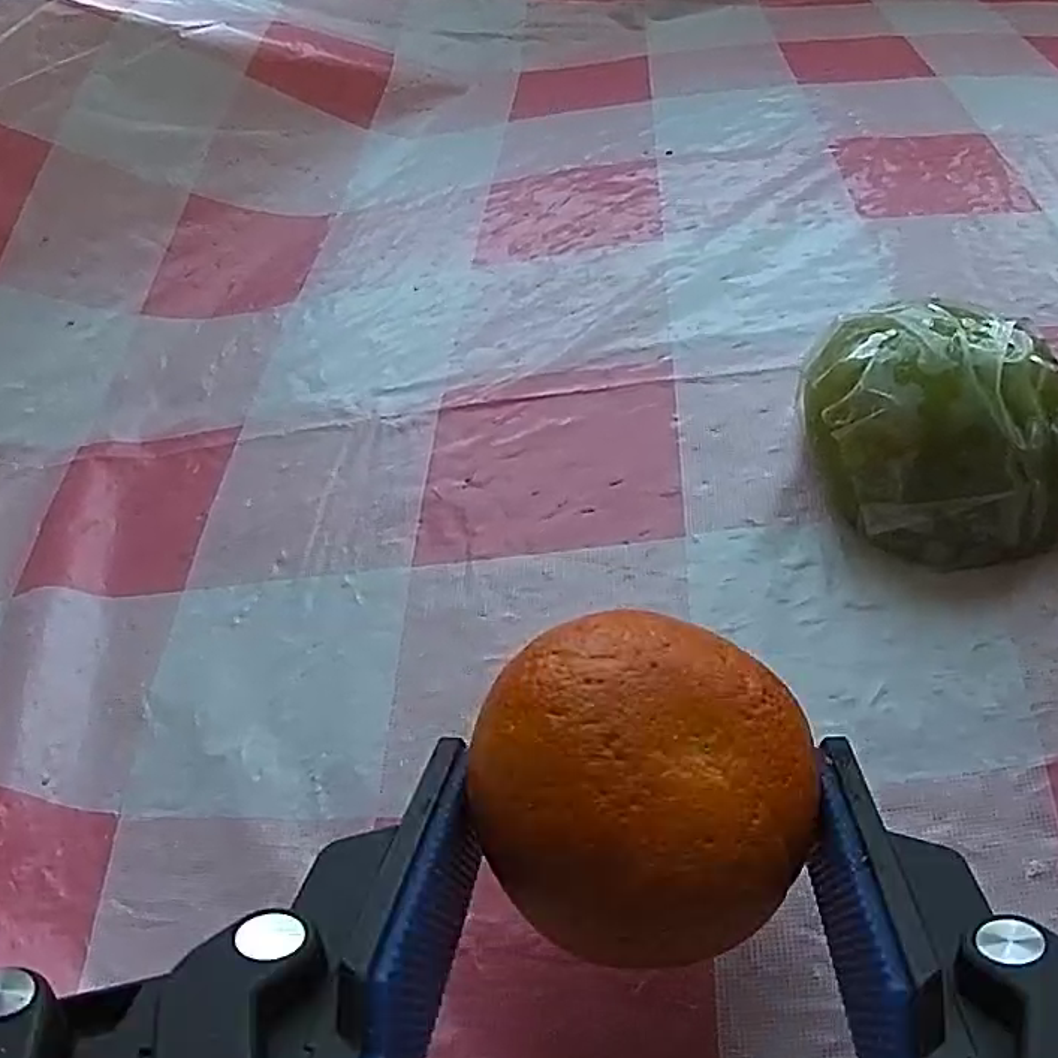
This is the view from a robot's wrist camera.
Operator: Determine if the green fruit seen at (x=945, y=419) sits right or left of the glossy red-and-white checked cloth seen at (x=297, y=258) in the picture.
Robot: right
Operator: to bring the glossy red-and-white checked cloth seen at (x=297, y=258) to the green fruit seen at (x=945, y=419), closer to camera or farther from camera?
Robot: closer
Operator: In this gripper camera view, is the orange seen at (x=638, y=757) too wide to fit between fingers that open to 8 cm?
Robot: no
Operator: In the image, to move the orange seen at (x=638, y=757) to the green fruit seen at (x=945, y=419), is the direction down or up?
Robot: up
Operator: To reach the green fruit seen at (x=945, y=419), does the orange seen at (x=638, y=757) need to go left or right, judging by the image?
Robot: right
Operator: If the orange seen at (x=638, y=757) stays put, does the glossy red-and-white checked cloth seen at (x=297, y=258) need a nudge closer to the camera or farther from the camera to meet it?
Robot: closer
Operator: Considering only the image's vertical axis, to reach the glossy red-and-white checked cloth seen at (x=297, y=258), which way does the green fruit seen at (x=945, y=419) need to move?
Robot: up
